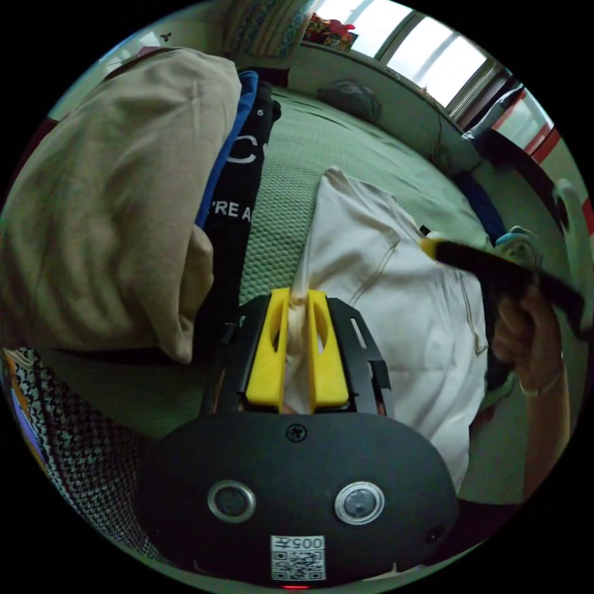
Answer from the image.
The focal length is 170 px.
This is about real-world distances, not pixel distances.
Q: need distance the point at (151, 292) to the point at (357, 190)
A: approximately 38.7 cm
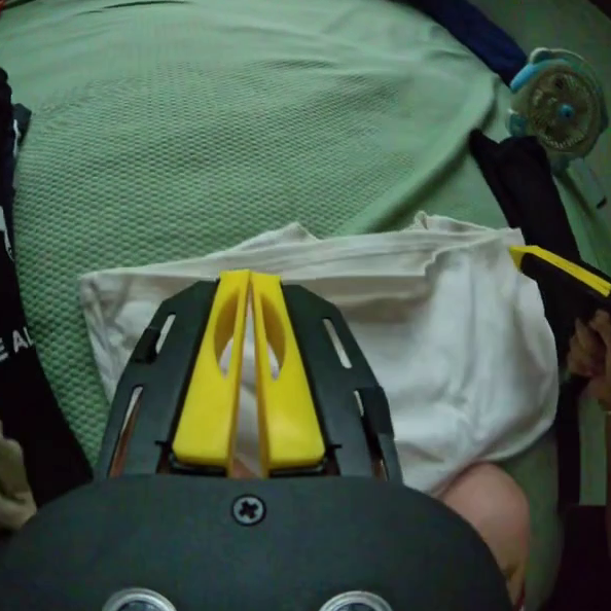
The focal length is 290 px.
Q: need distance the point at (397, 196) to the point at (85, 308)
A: approximately 39.0 cm
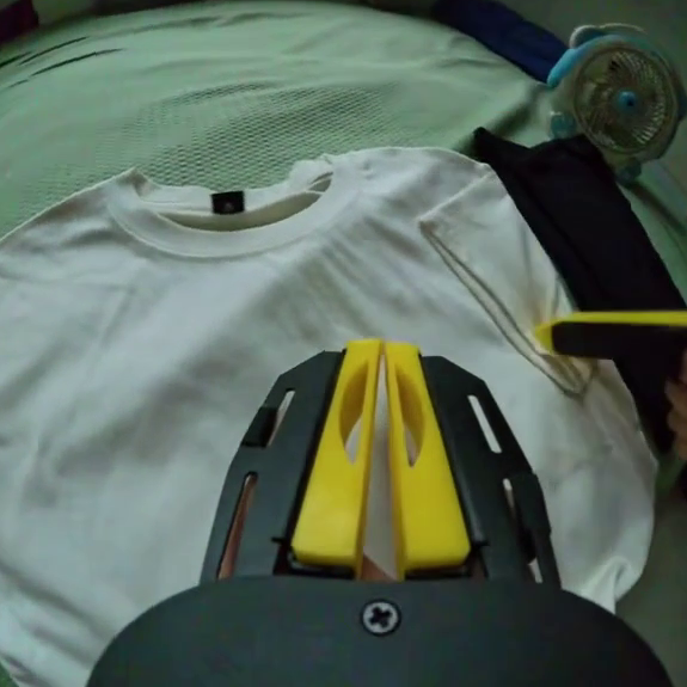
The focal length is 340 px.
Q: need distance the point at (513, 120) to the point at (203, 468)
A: approximately 72.1 cm
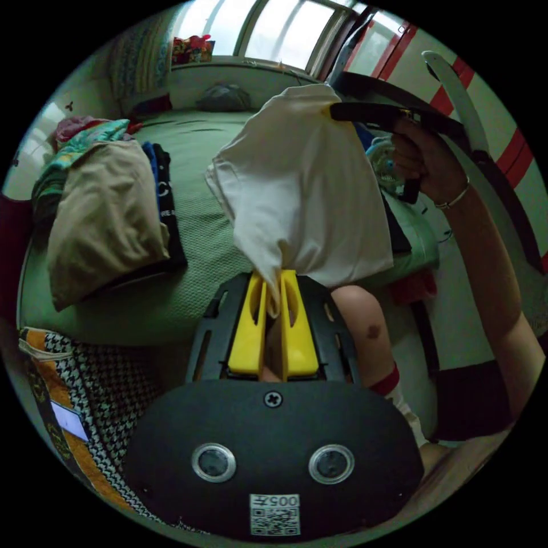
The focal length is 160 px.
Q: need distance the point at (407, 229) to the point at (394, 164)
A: approximately 46.6 cm
